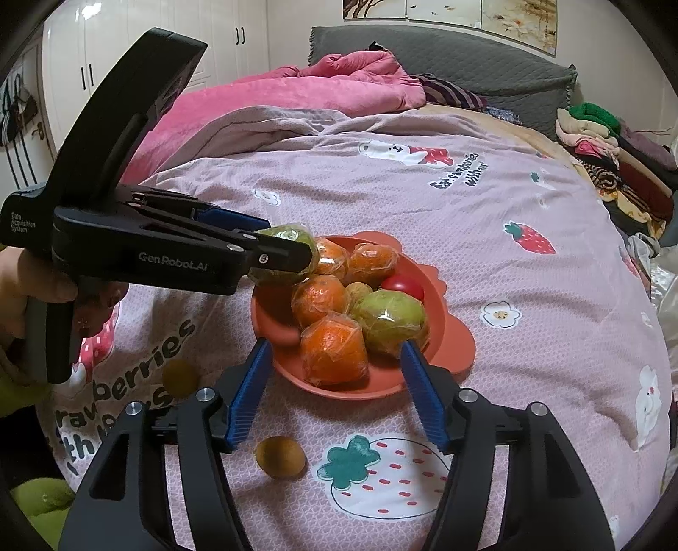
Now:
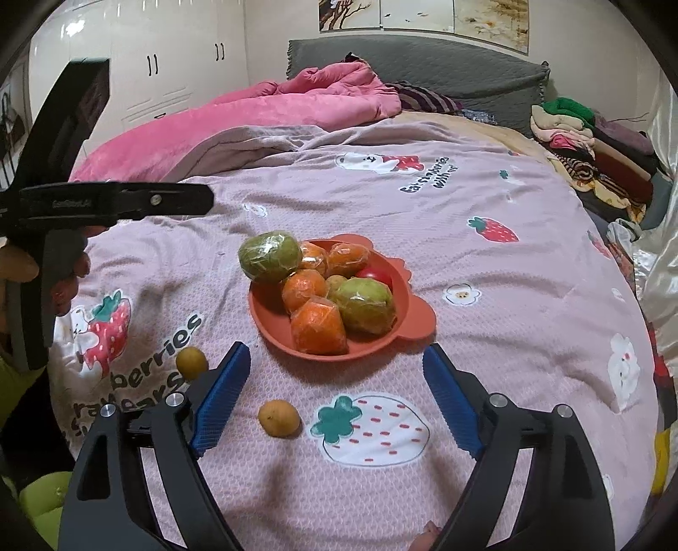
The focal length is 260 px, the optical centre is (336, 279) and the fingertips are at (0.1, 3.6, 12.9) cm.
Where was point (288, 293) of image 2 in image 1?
[299, 303]
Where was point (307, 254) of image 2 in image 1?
[324, 254]
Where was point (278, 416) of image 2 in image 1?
[280, 455]
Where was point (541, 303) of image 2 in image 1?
[581, 329]
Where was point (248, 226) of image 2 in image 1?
[258, 216]
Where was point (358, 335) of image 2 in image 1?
[381, 359]
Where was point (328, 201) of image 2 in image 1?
[350, 192]
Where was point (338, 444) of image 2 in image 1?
[349, 490]
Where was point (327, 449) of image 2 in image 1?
[335, 496]
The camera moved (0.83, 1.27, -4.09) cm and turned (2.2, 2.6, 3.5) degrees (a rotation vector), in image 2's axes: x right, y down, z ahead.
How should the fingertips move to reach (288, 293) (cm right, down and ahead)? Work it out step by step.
Match in image 1: (299, 303)
Lens distortion: small
Without the rotation = (299, 303) rotated by (-2.2, -2.6, -3.5) degrees = (289, 316)
Disparity in y = 316 - 293 = 23 px
Pixels from centre = 316 - 279 = 37 px
Depth = (focal length * move down - pixels from centre * move ahead) / disparity = (260 * 1.27 - 37 * (-4.09)) / 23 = (330.2 - (-151.33)) / 23 = 481.53 / 23 = 20.9 cm
Right of the camera = (x - centre x) * depth / focal length = (288 - 336) * 20.9 / 260 = -3.9 cm
Down from the camera = (y - centre y) * depth / focal length = (293 - 279) * 20.9 / 260 = 1.1 cm
From the fingertips = (right, down, depth) - fingertips = (-3.9, 1.1, 20.9) - (0.1, 3.6, 12.9) = (-4.0, -2.5, 8.0) cm
Would closing now pinch that exact spot? no
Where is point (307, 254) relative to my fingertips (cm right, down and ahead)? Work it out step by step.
Match in image 1: (324, 254)
Lens distortion: small
Without the rotation = (324, 254) rotated by (-2.2, -2.6, -3.5) degrees = (311, 265)
Disparity in y = 265 - 254 = 11 px
Pixels from centre = 265 - 279 = -14 px
Depth = (focal length * move down - pixels from centre * move ahead) / disparity = (260 * 1.27 - (-14) * (-4.09)) / 11 = (330.2 - 57.26) / 11 = 272.94 / 11 = 24.8 cm
Right of the camera = (x - centre x) * depth / focal length = (307 - 336) * 24.8 / 260 = -2.8 cm
Down from the camera = (y - centre y) * depth / focal length = (254 - 279) * 24.8 / 260 = -2.4 cm
From the fingertips = (right, down, depth) - fingertips = (-2.8, -2.4, 24.8) - (0.1, 3.6, 12.9) = (-2.9, -6.0, 11.9) cm
Would closing now pinch that exact spot? no
